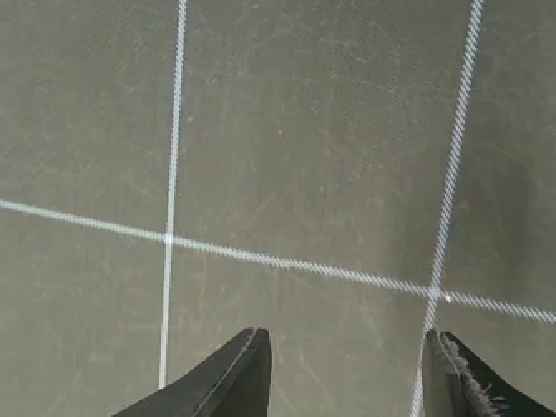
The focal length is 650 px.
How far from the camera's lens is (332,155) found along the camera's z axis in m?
0.229

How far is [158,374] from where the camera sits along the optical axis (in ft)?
0.902

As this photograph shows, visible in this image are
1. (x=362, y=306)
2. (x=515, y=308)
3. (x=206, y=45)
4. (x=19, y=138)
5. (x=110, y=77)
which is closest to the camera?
(x=515, y=308)

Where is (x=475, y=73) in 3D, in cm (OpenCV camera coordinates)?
(6.2, -4.2, 20.3)

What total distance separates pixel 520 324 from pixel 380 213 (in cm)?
6.0

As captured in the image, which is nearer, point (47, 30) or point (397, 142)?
point (397, 142)

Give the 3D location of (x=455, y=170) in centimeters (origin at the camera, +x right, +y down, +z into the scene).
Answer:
(5.8, -1.2, 20.8)

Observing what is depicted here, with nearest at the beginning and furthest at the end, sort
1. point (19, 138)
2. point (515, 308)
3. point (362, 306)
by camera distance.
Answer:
point (515, 308) → point (362, 306) → point (19, 138)

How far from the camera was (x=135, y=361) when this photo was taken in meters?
0.280

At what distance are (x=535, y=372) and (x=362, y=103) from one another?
0.349 ft

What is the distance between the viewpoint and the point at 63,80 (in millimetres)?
282

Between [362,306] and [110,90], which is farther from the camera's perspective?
[110,90]

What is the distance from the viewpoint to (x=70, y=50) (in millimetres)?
279

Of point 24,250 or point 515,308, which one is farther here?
point 24,250

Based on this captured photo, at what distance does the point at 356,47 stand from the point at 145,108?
0.090 m

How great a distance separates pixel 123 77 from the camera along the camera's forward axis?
268mm

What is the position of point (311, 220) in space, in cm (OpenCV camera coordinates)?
(1.2, 0.4, 23.5)

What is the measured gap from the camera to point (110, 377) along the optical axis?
0.288 meters

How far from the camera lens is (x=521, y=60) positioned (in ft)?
0.642

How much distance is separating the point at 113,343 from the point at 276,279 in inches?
3.41

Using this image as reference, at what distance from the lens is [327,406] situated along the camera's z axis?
0.238 meters
